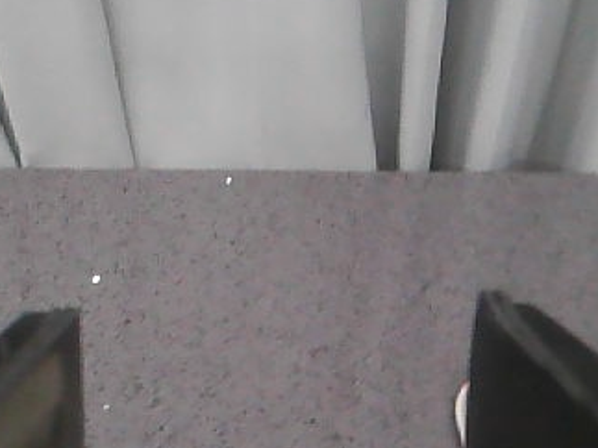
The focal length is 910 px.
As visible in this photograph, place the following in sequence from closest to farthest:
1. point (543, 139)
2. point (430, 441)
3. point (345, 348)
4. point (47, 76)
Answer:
point (430, 441) < point (345, 348) < point (47, 76) < point (543, 139)

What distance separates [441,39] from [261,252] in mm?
201

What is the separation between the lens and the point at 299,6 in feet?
2.025

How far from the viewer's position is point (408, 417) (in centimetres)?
54.5

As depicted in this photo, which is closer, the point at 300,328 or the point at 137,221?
the point at 300,328

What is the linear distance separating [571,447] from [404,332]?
19.83 inches

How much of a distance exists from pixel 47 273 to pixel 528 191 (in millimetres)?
362

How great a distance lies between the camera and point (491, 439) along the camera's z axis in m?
0.114

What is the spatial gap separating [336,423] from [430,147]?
0.866 ft

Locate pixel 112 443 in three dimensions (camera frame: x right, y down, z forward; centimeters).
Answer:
(-10.6, 12.4, 52.5)

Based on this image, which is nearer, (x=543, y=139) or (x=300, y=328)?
(x=300, y=328)

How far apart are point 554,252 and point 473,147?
0.384 ft

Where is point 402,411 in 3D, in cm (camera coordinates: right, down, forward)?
(6.1, 11.0, 54.8)

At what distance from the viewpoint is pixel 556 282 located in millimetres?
631

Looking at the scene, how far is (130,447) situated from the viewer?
52.3cm

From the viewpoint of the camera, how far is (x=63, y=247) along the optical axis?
63.8cm

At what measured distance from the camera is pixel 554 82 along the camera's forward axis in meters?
0.710

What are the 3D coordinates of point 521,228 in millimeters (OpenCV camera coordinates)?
(162, 3, 672)

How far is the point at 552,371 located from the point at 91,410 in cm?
47.7

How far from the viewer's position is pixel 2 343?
102 millimetres

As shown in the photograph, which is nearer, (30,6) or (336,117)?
(30,6)

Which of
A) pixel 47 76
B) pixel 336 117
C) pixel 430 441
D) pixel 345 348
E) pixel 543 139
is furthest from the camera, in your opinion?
pixel 543 139

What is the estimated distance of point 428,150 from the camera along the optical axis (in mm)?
720
